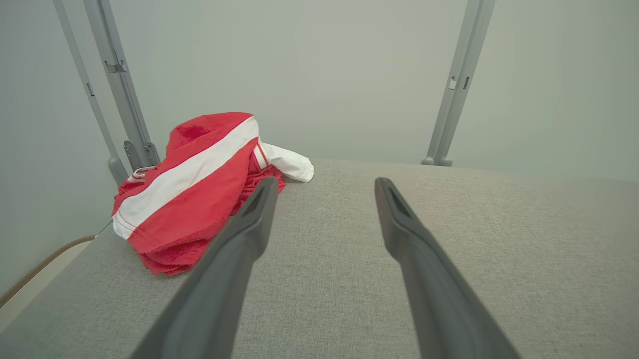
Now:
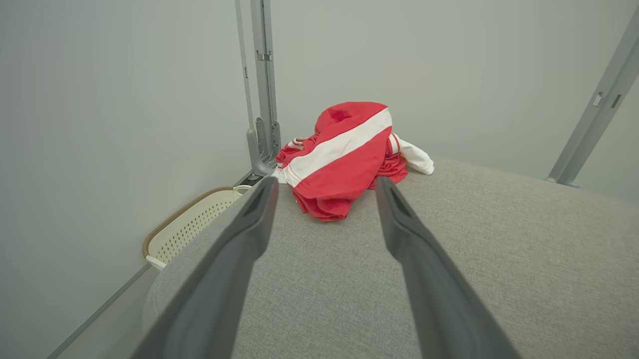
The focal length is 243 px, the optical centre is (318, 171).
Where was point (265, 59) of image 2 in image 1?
[118, 70]
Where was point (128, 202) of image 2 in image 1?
out of view
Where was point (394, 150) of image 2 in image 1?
[262, 164]
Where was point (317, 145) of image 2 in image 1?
[157, 177]
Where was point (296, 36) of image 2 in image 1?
[152, 41]
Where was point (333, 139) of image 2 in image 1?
[180, 166]
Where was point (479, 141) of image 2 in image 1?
[364, 134]
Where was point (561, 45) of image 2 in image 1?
[413, 38]
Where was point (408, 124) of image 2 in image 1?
[296, 127]
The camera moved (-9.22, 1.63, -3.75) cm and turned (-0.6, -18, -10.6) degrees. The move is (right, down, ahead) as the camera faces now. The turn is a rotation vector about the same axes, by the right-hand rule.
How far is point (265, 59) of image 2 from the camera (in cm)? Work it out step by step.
Same point in image 1: (118, 70)
Lens distortion: too large to triangulate
Depth ≈ 84.6 cm
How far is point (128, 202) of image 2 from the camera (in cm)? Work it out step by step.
Same point in image 1: out of view, so can't triangulate
Depth ≈ 48.6 cm
